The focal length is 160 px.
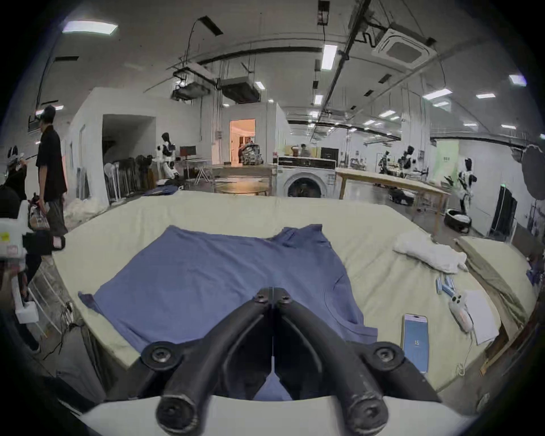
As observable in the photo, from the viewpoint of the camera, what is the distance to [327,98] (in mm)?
5773

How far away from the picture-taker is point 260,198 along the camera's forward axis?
1.089 metres

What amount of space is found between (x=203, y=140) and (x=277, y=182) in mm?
5711

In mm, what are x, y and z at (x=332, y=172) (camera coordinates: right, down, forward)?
(610, -466, 1519)

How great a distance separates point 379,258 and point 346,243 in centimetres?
14.0

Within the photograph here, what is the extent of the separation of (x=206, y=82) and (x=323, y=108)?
556.3cm

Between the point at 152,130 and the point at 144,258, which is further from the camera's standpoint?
the point at 152,130

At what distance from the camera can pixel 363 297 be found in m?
0.327

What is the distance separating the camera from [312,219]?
0.766 metres

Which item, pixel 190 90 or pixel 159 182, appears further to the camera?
pixel 190 90

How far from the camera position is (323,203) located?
1018mm

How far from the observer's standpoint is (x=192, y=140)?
5493 mm

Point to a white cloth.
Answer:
(427, 253)

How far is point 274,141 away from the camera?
6.203 meters

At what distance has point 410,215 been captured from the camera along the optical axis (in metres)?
2.763

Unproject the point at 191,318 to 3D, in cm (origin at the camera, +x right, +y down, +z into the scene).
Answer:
(-17.5, 21.6, 27.6)

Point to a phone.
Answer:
(415, 338)

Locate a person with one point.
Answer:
(51, 171)

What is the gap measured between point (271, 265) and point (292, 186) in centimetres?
132.3

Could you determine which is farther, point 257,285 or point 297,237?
point 297,237

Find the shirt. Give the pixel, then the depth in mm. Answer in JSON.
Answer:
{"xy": [206, 280], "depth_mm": 386}
